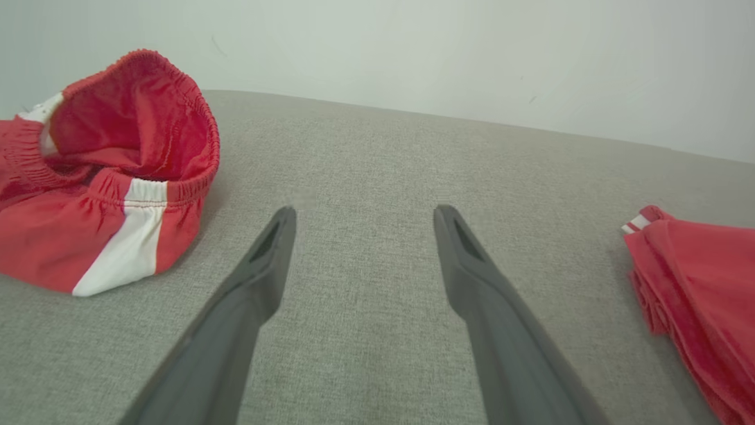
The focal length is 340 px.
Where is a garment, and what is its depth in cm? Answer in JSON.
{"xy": [63, 198], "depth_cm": 19.6}
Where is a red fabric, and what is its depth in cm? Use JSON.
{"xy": [716, 274], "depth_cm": 20.5}
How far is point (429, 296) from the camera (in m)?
0.212
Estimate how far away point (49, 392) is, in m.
0.161
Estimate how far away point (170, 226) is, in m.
0.203
